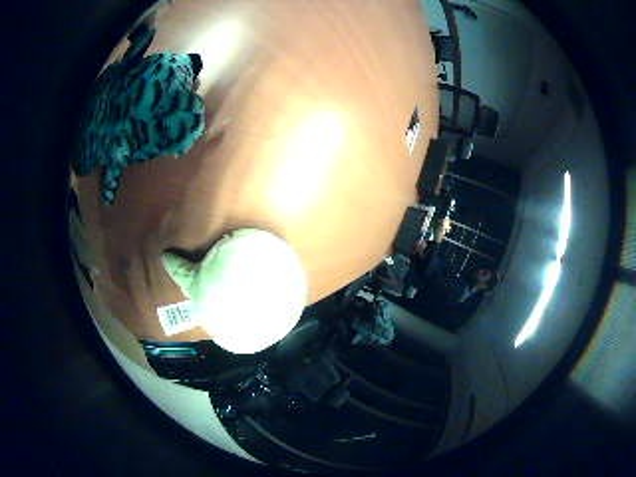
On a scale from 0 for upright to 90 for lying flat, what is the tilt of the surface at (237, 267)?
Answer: 30 deg
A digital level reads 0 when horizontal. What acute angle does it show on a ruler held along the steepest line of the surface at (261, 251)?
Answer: 66 deg
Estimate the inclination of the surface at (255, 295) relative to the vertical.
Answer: 56 deg
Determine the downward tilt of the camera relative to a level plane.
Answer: 33 deg
